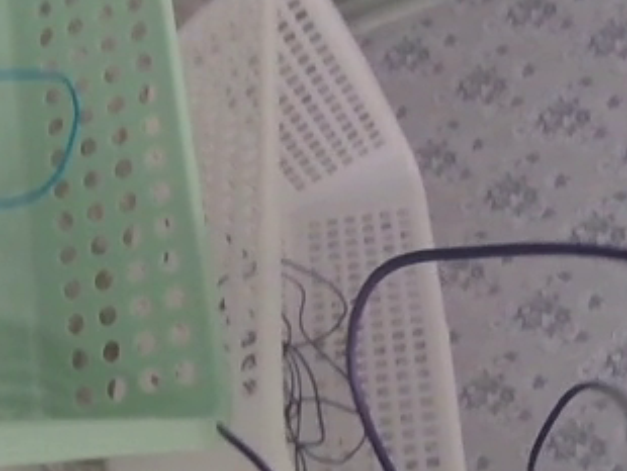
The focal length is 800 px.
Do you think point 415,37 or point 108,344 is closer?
point 108,344

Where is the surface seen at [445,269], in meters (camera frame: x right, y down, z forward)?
(0.125, 0.033, 0.747)

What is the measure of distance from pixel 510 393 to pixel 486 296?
91 millimetres

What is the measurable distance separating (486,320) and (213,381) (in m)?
0.474

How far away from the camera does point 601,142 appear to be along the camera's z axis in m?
0.716

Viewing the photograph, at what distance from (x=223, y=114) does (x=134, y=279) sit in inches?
4.49

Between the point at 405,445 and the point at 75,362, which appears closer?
the point at 75,362

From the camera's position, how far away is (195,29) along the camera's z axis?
1.522 feet

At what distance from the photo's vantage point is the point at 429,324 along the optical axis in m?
0.546

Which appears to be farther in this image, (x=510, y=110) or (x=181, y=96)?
(x=510, y=110)

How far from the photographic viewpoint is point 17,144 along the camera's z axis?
0.339 m

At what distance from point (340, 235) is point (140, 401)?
32.8 cm

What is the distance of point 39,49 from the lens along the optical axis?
346mm

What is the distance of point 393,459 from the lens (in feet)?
1.620

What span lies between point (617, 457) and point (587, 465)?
2.6cm

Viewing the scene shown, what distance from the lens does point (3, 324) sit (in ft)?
1.019

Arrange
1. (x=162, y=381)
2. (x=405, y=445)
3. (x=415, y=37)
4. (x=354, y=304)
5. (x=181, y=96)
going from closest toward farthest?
(x=162, y=381)
(x=181, y=96)
(x=405, y=445)
(x=354, y=304)
(x=415, y=37)

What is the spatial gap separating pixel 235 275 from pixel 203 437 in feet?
0.244

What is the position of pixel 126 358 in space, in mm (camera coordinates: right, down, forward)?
(-71, 47, 303)

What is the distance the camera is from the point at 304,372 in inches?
21.42

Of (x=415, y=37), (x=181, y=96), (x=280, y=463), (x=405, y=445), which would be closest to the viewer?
(x=280, y=463)

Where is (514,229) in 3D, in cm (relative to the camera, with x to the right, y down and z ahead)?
(18.6, -0.5, 73.0)

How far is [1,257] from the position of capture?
0.319 m
